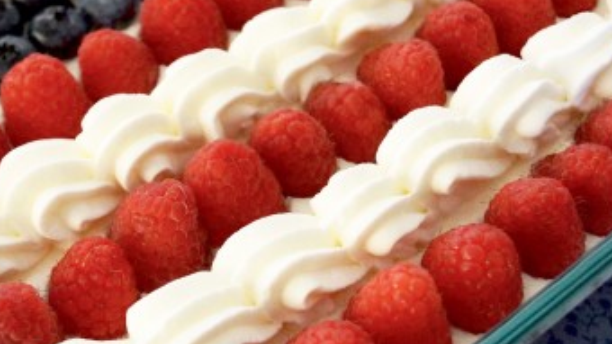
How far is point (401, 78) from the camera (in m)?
0.245
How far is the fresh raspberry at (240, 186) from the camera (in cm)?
22.9
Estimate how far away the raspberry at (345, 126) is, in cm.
25.6
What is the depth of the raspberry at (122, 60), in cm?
27.0
